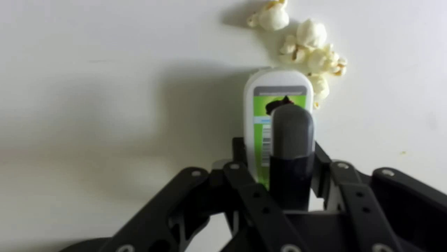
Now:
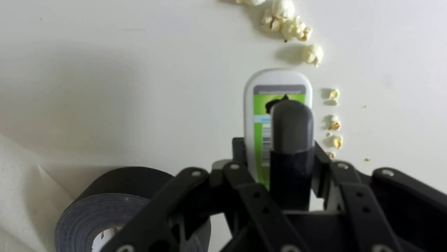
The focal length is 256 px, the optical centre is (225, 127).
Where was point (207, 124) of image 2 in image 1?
hidden
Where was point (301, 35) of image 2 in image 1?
[336, 69]
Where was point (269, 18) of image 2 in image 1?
[292, 46]
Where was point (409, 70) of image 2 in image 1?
out of view
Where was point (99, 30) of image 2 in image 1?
[52, 60]
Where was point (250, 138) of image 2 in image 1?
moved
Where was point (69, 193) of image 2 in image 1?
out of view
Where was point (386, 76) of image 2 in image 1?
[431, 116]
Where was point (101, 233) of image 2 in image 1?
out of view
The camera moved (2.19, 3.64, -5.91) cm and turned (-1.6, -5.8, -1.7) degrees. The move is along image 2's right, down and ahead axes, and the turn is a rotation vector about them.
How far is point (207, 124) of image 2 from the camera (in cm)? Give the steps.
Same point in image 1: hidden, so can't triangulate
Depth by eye ≈ 25.1 cm
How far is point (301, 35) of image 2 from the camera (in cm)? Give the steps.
Same point in image 1: (336, 69)
Lens distortion: small
Without the rotation = (336, 69) rotated by (1.6, 5.8, 1.7) degrees = (371, 62)
Disparity in x = 371 - 301 = 70 px
Pixels from centre = 371 - 225 = 146 px
Depth = (focal length × move right - pixels from centre × move ahead) / disparity = (256 × 2.19 - 146 × (-5.91)) / 70 = (560.64 - (-862.86)) / 70 = 1423.5 / 70 = 20.3 cm
